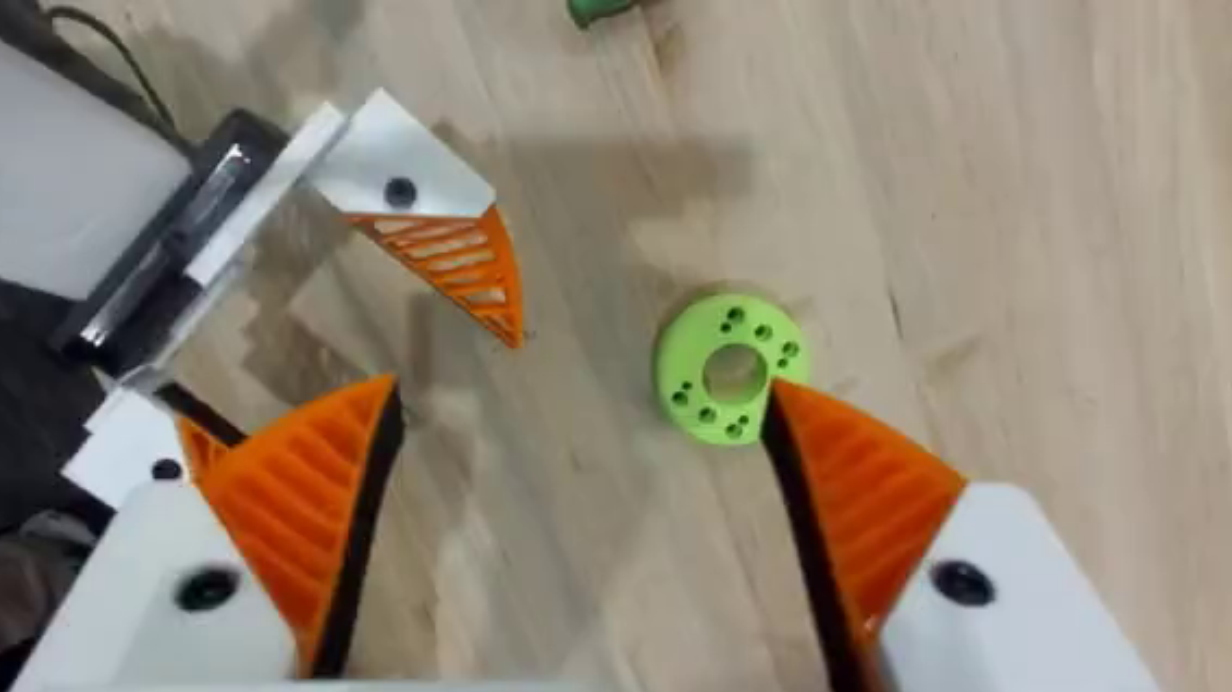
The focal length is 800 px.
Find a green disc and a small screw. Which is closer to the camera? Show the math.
Green disc: pixel (734, 347), depth ≈ 47.2 cm
Small screw: pixel (399, 192), depth ≈ 27.5 cm
Comparison: 27.5 < 47.2
Answer: small screw
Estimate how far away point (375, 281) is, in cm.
45.3
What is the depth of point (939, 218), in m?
0.465
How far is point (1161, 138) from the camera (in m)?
0.461
